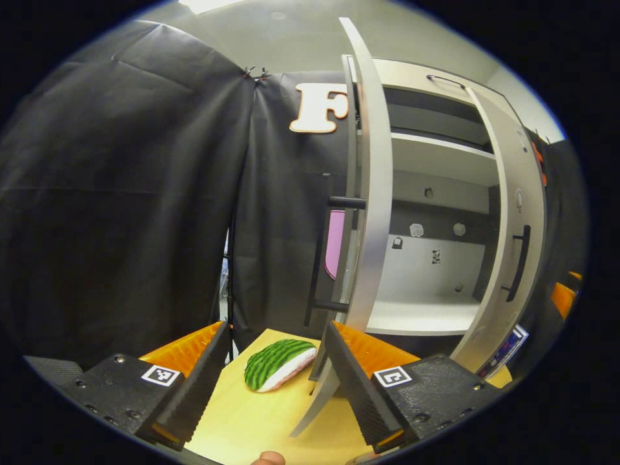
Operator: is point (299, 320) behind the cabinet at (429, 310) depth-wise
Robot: Yep
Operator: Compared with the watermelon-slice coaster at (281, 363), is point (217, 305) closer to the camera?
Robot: Nope
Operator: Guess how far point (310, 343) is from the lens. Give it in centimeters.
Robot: From the viewpoint of this photo, point (310, 343) is 51.9 cm away.
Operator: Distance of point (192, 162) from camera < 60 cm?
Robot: Yep
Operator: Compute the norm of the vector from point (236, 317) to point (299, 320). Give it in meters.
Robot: From point (236, 317) to point (299, 320) it is 0.247 m.
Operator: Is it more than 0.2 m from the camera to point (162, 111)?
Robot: Yep
